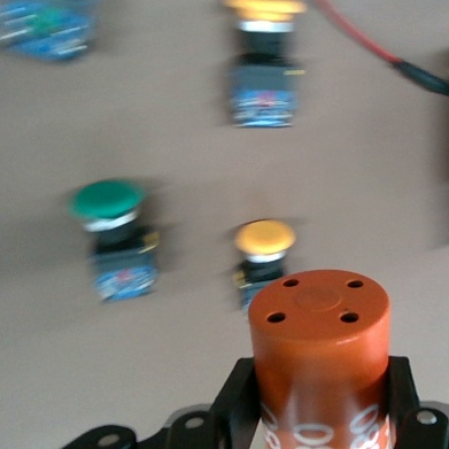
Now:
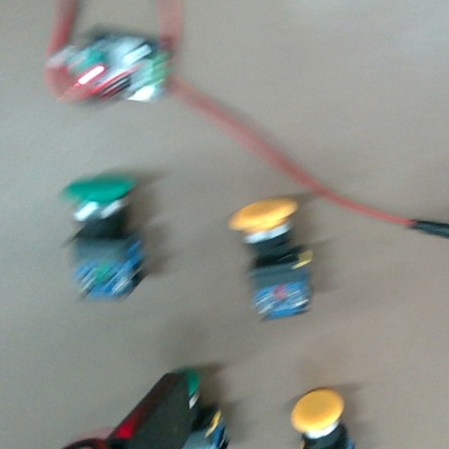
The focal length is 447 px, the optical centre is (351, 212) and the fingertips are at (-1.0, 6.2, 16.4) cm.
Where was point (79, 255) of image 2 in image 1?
out of view
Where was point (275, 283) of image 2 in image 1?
[262, 87]
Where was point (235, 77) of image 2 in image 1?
out of view
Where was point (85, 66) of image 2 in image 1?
out of view
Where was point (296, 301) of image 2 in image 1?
[279, 113]
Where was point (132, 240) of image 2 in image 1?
out of view
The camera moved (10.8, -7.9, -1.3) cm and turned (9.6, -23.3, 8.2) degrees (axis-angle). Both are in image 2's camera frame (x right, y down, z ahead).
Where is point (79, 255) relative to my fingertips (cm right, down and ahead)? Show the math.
Match in image 1: out of view, so can't triangulate
Estimated depth ≈ 29.1 cm
Right of the camera ≈ -17.9 cm
Down from the camera ≈ 2.8 cm
From the fingertips = (right, down, depth) - fingertips = (-17.9, 2.8, 29.1) - (-1.0, 6.2, 16.4) = (-16.9, -3.4, 12.7) cm
Would closing now pinch that exact spot? no
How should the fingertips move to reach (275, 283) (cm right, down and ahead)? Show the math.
Match in image 1: (262, 87)
Lens distortion: small
With the camera's turn undone = (262, 87) rotated by (-9.6, 23.3, -8.2) degrees = (435, 166)
Parallax in x = 435 - 275 = 160 px
Pixels from centre = 435 - 351 = 84 px
Depth = (focal length * move right - pixels from centre * move ahead) / parallax = (447 * 10.8 - 84 * (-1.3)) / 160 = (4827.6 - (-109.2)) / 160 = 4936.8 / 160 = 30.9 cm
Right of the camera = (x - centre x) * depth / focal length = (275 - 351) * 30.9 / 447 = -5.3 cm
Down from the camera = (y - centre y) * depth / focal length = (283 - 212) * 30.9 / 447 = 4.9 cm
From the fingertips = (right, down, depth) - fingertips = (-5.3, 4.9, 30.9) - (-1.0, 6.2, 16.4) = (-4.3, -1.3, 14.5) cm
Would closing now pinch that exact spot? no
